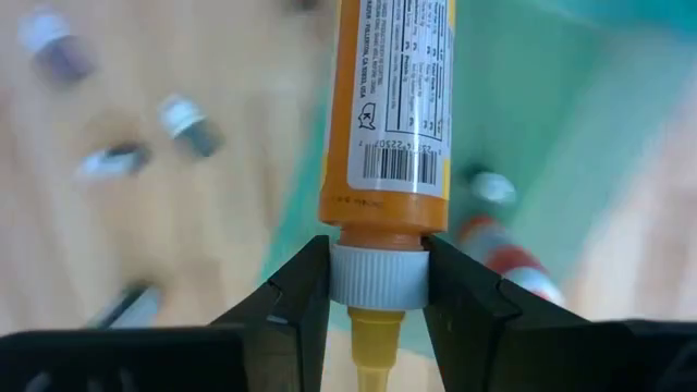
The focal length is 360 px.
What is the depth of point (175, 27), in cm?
24.8
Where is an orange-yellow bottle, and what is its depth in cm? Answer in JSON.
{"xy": [386, 178], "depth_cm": 8.7}
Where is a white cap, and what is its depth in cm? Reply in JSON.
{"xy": [378, 282], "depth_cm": 8.6}
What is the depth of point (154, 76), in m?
0.258
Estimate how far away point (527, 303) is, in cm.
6.7
